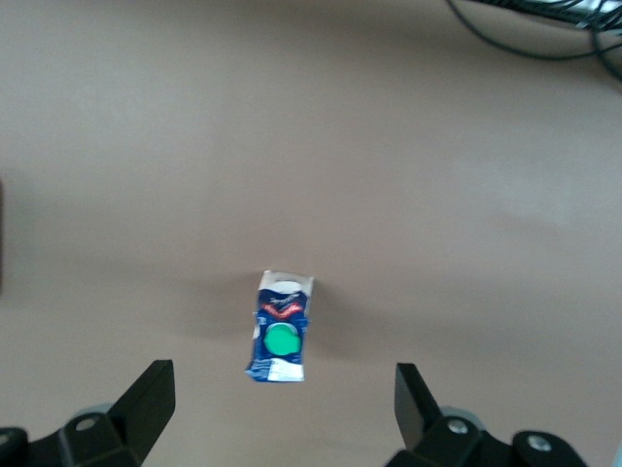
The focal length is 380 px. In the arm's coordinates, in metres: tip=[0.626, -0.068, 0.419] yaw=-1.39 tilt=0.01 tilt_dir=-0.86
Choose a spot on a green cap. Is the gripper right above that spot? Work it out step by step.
Green cap: at (282, 340)
Where the gripper would land: (301, 243)
Error right in the picture ≈ -0.019 m
Error up in the picture ≈ -0.077 m
Picture right, in the arm's axes = (cos(yaw), sin(yaw)) = (cos(-1.39), sin(-1.39)) = (0.180, -0.984)
Picture up, in the arm's axes = (-sin(yaw), cos(yaw)) = (0.984, 0.180)
Move = error right · picture right + error up · picture up = -0.019 · (0.180, -0.984) + (-0.077) · (0.984, 0.180) = (-0.079, 0.005) m
Target = tip + move = (0.626, -0.068) + (-0.079, 0.005) = (0.547, -0.063) m
Distance to move = √((-0.079)² + 0.005²) = 0.079 m
Lined up (within 0.02 m)? 0.079 ≥ 0.02, so no
